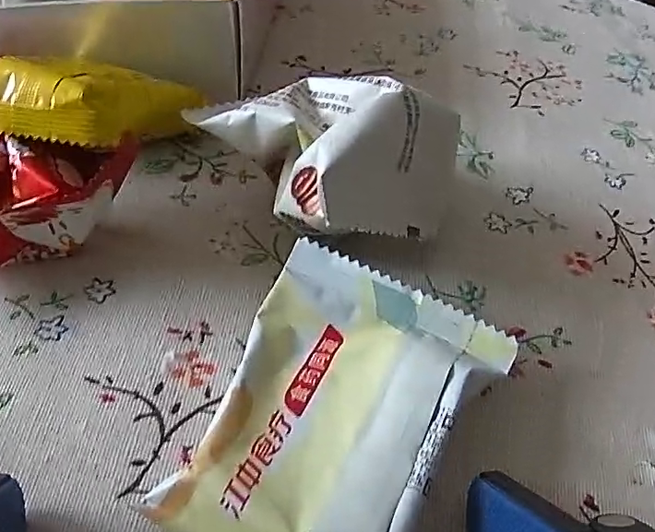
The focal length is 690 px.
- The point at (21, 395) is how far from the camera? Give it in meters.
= 0.161
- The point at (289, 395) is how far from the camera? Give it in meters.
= 0.155
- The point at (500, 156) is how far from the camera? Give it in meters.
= 0.250
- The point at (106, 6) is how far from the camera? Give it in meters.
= 0.222
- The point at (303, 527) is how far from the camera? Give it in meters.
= 0.128
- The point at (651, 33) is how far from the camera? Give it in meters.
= 0.357
